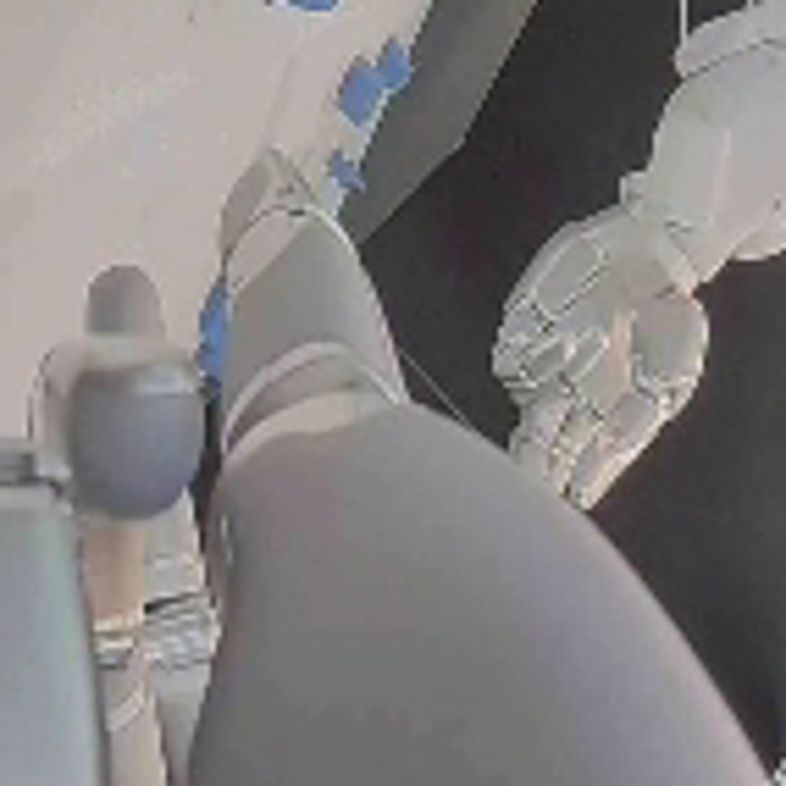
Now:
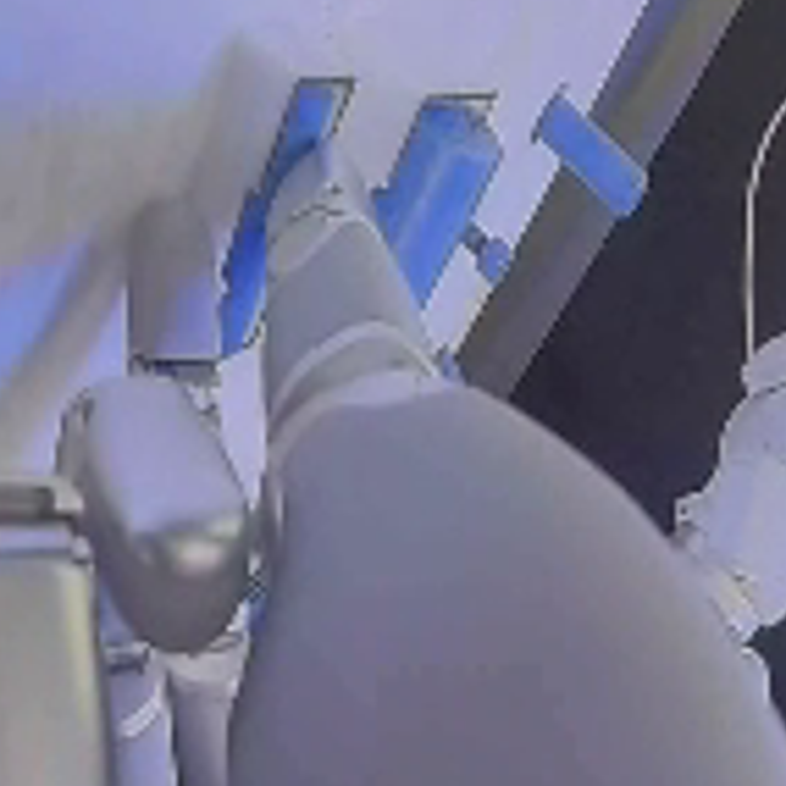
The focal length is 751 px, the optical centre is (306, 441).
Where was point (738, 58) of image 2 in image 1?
out of view
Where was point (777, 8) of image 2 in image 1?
out of view
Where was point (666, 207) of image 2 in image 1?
out of view
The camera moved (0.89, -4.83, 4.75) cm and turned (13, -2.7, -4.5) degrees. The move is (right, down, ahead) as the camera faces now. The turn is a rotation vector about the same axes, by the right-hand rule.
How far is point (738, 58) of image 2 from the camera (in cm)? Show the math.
Same point in image 1: out of view, so can't triangulate
Depth ≈ 64.0 cm
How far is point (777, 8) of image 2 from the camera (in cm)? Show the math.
Same point in image 1: out of view, so can't triangulate
Depth ≈ 60.3 cm
